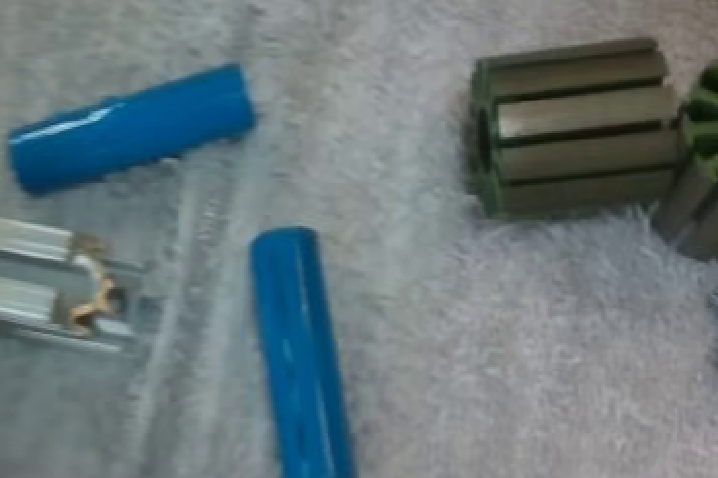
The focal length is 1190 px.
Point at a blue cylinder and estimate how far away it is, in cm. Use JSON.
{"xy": [84, 145], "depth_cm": 31.0}
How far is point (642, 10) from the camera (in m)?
0.322
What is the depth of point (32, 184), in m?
0.314
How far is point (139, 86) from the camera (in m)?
0.330
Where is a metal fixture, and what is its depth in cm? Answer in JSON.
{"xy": [574, 121], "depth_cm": 27.6}
